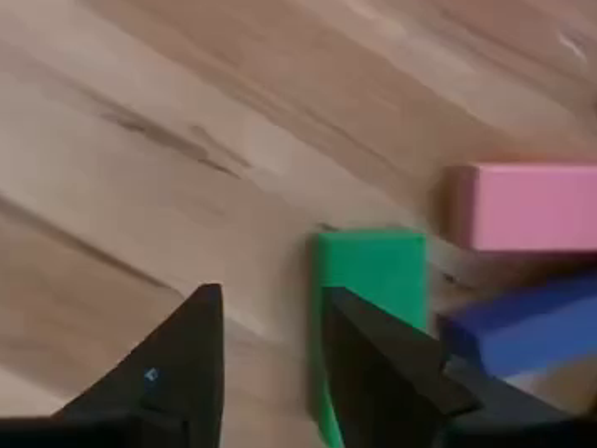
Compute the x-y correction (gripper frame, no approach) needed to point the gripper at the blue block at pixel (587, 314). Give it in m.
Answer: 0.086 m right; 0.022 m down
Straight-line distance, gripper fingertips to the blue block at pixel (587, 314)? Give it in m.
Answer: About 0.096 m
